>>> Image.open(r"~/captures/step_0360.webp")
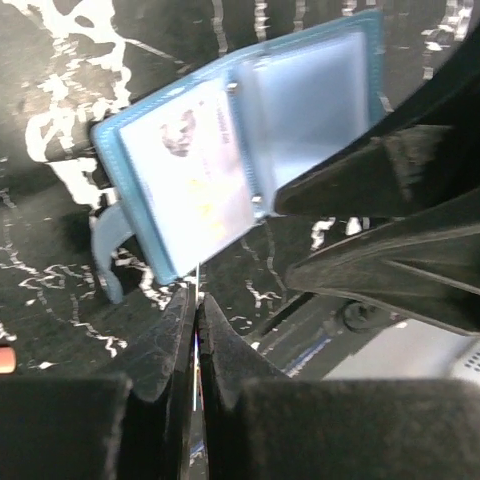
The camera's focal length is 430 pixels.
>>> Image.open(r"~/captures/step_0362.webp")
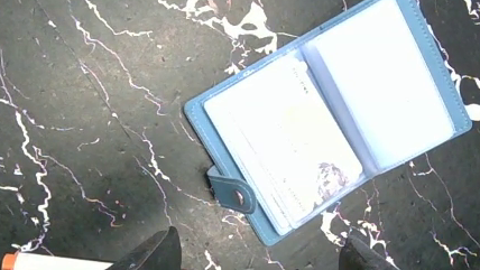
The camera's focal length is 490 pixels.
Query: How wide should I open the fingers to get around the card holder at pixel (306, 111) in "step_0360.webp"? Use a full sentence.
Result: Edge to edge, the card holder at pixel (306, 111) in "step_0360.webp" spans 80 mm.
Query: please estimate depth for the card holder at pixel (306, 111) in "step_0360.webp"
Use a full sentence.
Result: Along the camera's viewing axis, the card holder at pixel (306, 111) in "step_0360.webp" is 249 mm out.
